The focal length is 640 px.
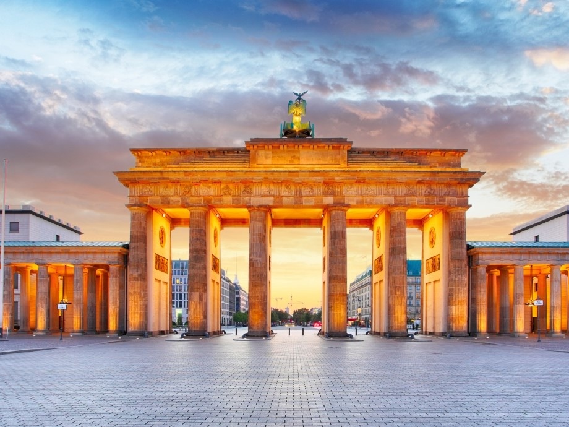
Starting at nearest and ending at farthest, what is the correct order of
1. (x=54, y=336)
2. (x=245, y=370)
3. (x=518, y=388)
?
(x=518, y=388) → (x=245, y=370) → (x=54, y=336)

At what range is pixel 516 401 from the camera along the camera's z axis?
14697 millimetres

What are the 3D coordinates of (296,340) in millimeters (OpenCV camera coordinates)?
(987, 10280, 52404)

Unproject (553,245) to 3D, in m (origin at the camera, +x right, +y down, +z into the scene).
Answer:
(24.30, 2.93, 57.37)

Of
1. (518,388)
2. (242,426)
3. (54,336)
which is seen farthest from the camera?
(54,336)

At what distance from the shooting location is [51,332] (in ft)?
203

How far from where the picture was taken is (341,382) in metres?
19.0

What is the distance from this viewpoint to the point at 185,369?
23.5 meters

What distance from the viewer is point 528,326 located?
63.9 m

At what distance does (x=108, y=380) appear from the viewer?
765 inches

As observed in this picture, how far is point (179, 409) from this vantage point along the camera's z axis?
44.6 ft

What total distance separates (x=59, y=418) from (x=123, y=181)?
44.5 metres

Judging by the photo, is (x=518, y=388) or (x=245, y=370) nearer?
(x=518, y=388)

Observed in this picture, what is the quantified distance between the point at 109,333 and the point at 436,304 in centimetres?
2930

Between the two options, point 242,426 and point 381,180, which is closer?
point 242,426

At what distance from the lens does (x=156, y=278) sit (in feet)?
192

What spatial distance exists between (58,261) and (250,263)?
17469 millimetres

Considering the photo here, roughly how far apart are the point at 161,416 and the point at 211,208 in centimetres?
4483

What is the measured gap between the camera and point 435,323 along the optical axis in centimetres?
5911

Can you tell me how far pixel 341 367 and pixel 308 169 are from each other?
3224 centimetres

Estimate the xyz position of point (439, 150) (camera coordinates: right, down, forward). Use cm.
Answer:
(1374, -557, 5674)

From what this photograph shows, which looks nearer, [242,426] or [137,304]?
[242,426]

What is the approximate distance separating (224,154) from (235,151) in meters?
1.02
